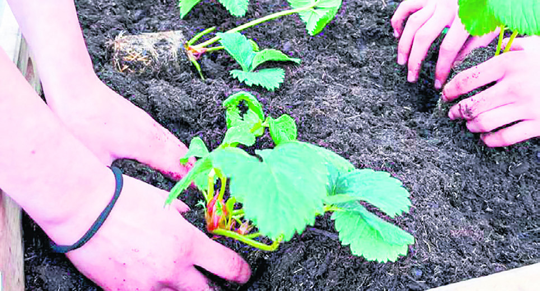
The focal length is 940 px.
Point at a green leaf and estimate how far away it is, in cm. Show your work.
Location: (276, 186)
Edge pixels: (211, 153), (321, 209)
Apparent size = sqrt((321 - 211)^2 + (209 - 153)^2) = 123 px
True size: about 7.7 cm
Distance = focal length * true size / apparent size = 940 * 7.7 / 123 = 58.8 cm
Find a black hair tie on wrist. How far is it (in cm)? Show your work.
Location: (97, 221)
Edge pixels: (66, 252), (123, 180)
Apparent size = sqrt((123 - 66)^2 + (252 - 180)^2) = 92 px
True size: about 6.5 cm
Distance = focal length * true size / apparent size = 940 * 6.5 / 92 = 66.4 cm
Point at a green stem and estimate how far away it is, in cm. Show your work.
Location: (257, 22)
Edge pixels: (193, 46), (317, 1)
Apparent size = sqrt((317 - 193)^2 + (46 - 1)^2) = 132 px
True size: about 12.7 cm
Distance = focal length * true size / apparent size = 940 * 12.7 / 132 = 90.4 cm
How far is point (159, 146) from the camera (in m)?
0.775
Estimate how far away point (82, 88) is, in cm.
74.2
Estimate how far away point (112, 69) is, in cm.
85.9
